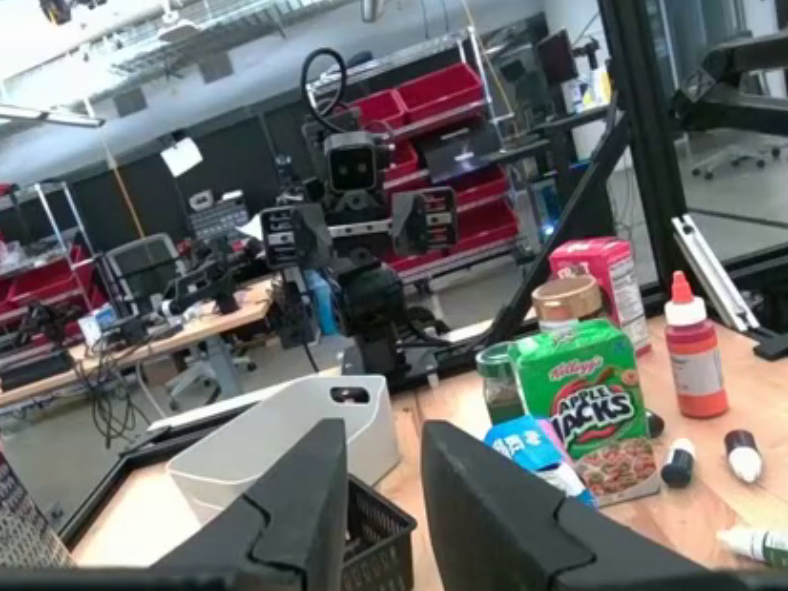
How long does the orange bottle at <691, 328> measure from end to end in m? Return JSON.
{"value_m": 0.119}
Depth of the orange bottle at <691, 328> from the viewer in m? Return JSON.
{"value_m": 0.478}
